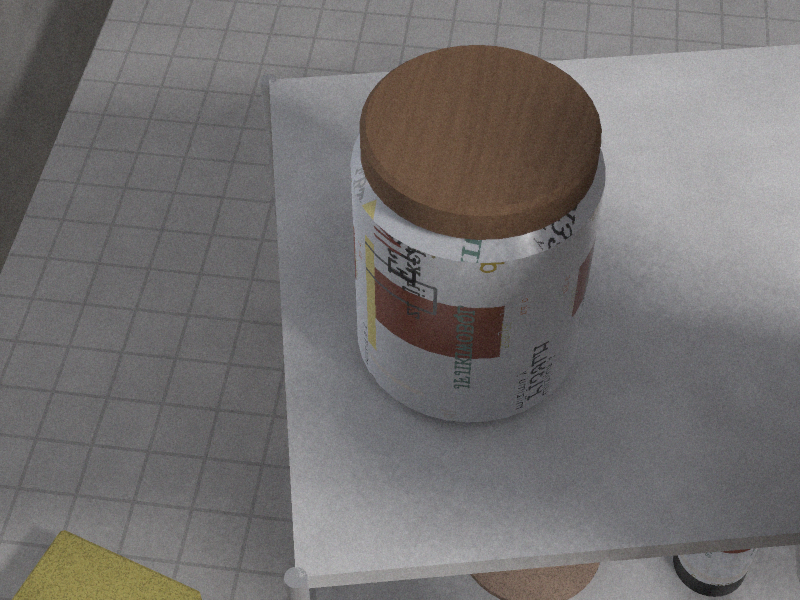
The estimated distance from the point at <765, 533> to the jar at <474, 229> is 6.2 in.
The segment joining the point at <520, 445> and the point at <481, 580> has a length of 12.9 in.
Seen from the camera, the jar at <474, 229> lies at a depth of 16.2 in.
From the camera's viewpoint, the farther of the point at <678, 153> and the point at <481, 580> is the point at <481, 580>.
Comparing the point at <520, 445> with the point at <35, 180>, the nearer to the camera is the point at <520, 445>.
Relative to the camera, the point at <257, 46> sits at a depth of 43.8 in.
